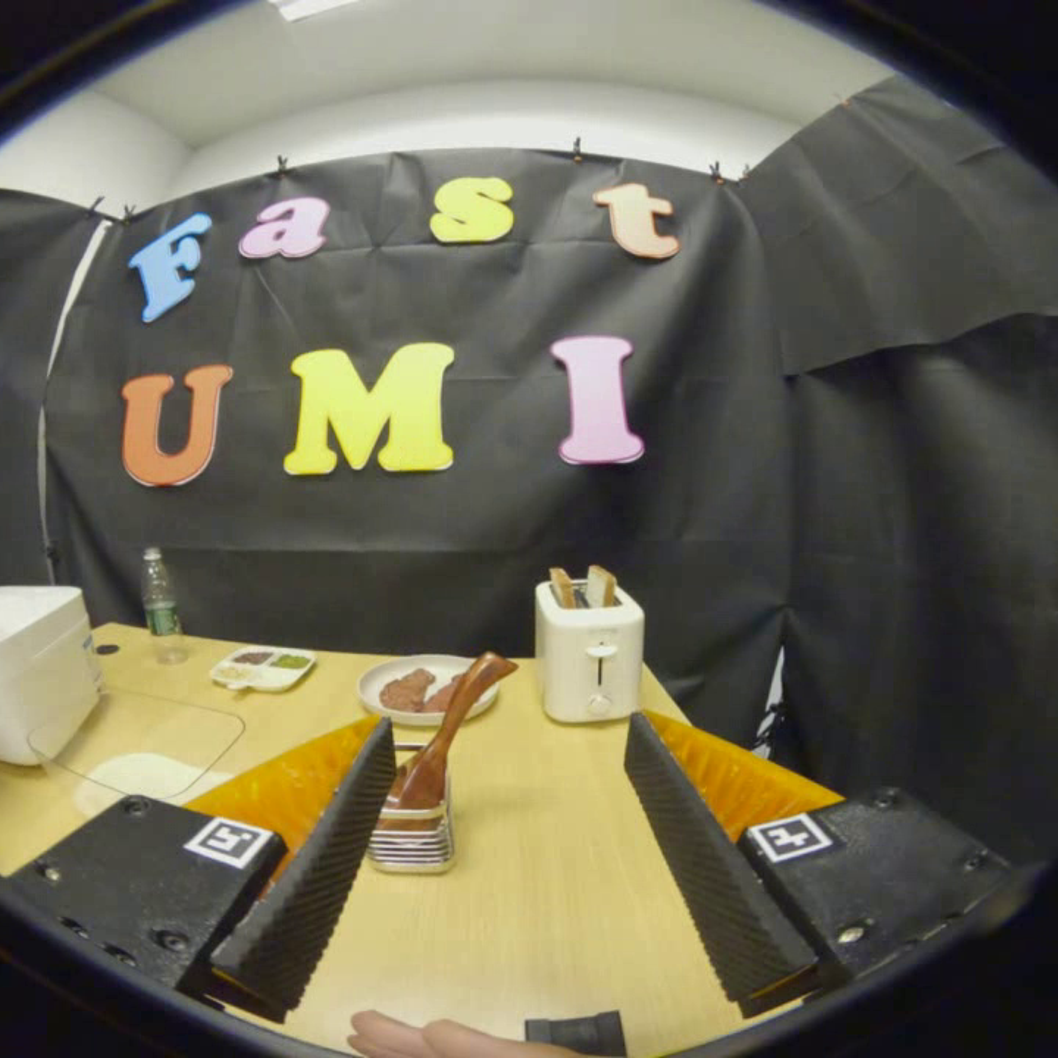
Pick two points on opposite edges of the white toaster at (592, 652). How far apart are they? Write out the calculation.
Real span ≈ 13.1 cm
Edge pixels: (535, 652), (641, 652)
Apparent span = 641 - 535 = 106 px
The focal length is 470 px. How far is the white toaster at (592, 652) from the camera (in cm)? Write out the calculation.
Distance from the camera = focal length * real span / apparent span = 470 * 13.1 / 106 = 58.1 cm
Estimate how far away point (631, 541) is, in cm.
92.0
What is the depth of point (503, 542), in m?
0.923
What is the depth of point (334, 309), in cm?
88.4
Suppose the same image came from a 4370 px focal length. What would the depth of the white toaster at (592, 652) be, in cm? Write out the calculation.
Distance from the camera = focal length * real span / apparent span = 4370 * 13.1 / 106 = 540.1 cm
